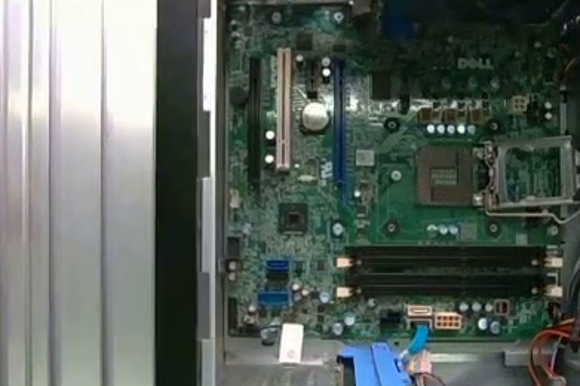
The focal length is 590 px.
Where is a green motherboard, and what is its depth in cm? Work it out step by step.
Location: (395, 168)
Edges: (399, 40), (399, 334)
Apparent size = 334 - 40 = 294 px
Real size ≈ 21.5 cm
Depth = focal length · real size / apparent size = 590 · 21.5 / 294 = 43.1 cm
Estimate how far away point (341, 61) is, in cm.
42.4
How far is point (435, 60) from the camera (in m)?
0.430
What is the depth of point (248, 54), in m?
0.428
